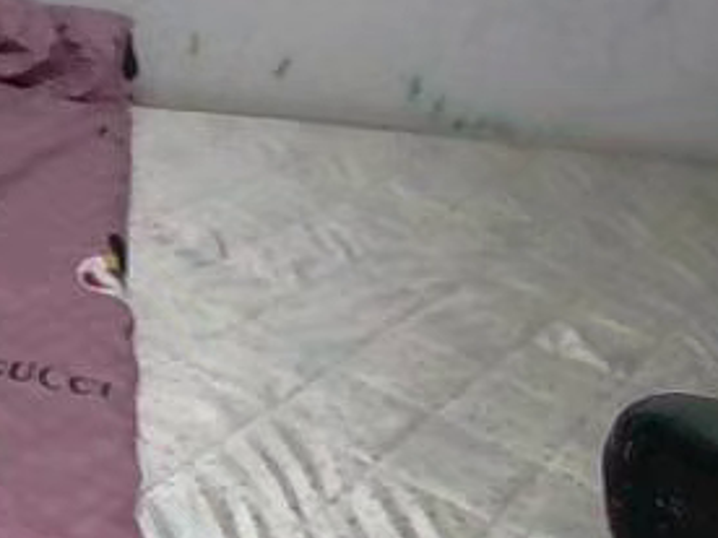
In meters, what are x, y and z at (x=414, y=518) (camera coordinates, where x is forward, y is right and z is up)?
(0.723, 0.037, -0.172)

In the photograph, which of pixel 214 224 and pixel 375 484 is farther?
pixel 214 224

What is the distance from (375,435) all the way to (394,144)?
0.657m

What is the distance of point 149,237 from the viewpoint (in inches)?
39.74

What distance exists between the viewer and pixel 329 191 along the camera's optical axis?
1212mm

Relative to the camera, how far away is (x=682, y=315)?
1.113 meters

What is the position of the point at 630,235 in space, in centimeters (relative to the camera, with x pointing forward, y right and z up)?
(128.4, 31.1, 3.7)

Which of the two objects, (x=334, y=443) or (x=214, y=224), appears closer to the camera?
(x=334, y=443)

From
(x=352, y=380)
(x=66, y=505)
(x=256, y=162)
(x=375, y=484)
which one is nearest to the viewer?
(x=66, y=505)

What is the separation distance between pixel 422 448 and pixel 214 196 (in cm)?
44.3

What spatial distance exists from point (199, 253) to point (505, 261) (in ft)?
1.091

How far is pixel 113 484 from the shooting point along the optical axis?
0.659m

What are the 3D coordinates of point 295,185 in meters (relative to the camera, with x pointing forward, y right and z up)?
(1.207, -0.075, 0.093)

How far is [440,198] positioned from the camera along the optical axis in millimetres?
1259

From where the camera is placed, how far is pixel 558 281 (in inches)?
44.32

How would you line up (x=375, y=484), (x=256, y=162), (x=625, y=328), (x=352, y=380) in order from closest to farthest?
1. (x=375, y=484)
2. (x=352, y=380)
3. (x=625, y=328)
4. (x=256, y=162)

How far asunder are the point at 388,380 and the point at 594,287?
0.342 metres

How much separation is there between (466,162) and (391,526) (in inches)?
29.66

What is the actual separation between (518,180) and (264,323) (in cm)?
55.3

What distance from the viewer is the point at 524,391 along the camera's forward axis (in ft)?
2.978

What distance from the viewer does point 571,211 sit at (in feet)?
4.307

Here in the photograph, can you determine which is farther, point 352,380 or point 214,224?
point 214,224

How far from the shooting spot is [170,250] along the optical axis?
0.997m
